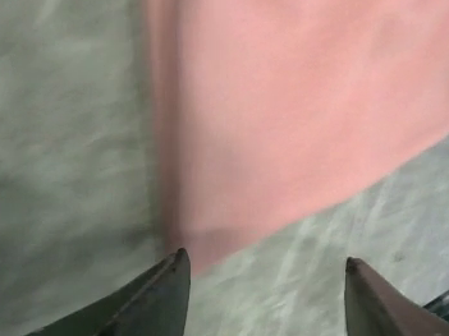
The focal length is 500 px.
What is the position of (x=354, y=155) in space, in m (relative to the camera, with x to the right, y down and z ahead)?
(0.070, -0.007, 0.262)

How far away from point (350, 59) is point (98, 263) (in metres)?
0.15

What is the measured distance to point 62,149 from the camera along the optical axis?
6.12 inches

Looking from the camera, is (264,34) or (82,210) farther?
(264,34)

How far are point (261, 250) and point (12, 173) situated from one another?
131mm

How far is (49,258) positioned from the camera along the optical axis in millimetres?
161

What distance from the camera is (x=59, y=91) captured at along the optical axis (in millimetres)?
151

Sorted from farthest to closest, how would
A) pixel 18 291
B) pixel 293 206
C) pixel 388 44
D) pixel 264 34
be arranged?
pixel 388 44
pixel 293 206
pixel 264 34
pixel 18 291

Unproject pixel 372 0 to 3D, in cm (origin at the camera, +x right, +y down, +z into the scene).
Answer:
(7.1, -7.9, 23.7)

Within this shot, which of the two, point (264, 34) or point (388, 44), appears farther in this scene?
point (388, 44)

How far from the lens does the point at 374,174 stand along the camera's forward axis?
280 millimetres

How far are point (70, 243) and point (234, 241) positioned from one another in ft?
0.21

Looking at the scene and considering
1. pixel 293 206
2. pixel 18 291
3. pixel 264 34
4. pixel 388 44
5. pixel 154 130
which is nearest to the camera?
pixel 18 291

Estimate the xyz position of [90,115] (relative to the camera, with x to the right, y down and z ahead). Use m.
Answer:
(-0.040, -0.016, 0.160)

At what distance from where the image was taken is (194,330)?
0.727 ft

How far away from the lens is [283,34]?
20.7 centimetres

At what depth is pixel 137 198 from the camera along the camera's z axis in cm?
18.1

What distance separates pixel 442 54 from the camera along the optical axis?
11.96 inches

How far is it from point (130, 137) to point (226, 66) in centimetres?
4.4

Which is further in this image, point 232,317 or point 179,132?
point 232,317

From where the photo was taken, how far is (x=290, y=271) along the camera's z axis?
0.892ft

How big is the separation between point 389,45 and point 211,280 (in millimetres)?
151

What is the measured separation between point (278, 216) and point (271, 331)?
0.280 ft
